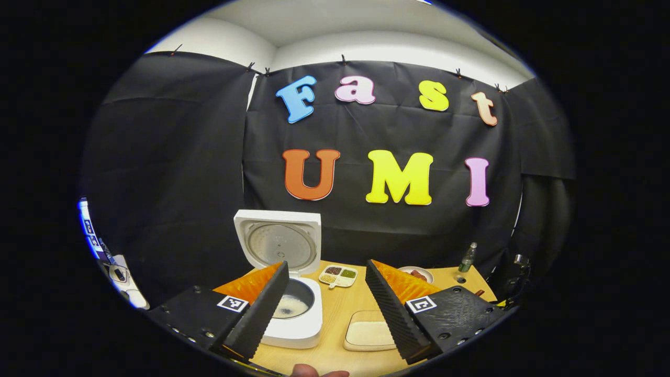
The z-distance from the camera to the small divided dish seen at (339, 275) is 627 mm.
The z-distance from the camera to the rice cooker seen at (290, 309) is 370 mm.
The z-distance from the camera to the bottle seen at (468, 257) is 477 mm.
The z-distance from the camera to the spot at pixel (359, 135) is 794 mm.
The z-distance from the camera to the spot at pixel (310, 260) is 424 mm.
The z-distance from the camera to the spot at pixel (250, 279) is 98 mm.
